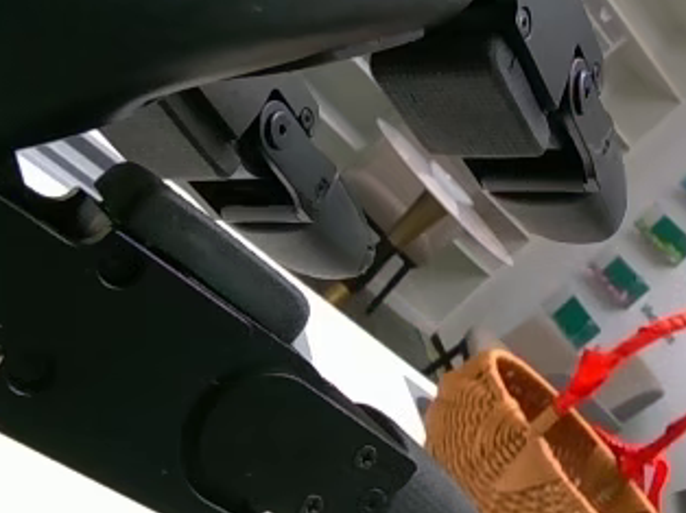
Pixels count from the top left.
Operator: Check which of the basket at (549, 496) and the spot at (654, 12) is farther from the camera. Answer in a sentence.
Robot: Of the basket at (549, 496) and the spot at (654, 12), the more distant from the viewpoint is the spot at (654, 12).
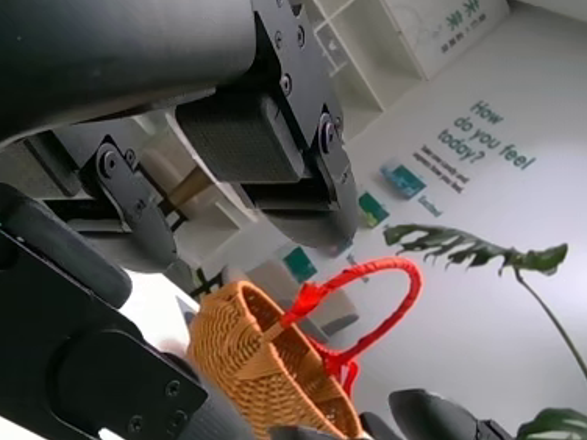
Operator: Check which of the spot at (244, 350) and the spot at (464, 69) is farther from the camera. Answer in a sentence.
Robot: Of the spot at (244, 350) and the spot at (464, 69), the more distant from the viewpoint is the spot at (464, 69).
